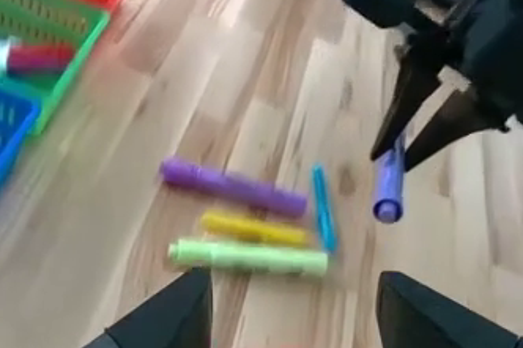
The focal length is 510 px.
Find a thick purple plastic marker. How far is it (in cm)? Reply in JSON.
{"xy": [235, 188], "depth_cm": 40.6}
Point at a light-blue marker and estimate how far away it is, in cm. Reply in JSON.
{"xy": [326, 227], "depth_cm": 42.6}
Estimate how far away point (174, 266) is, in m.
0.36
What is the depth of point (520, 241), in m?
0.52
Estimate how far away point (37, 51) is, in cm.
39.0
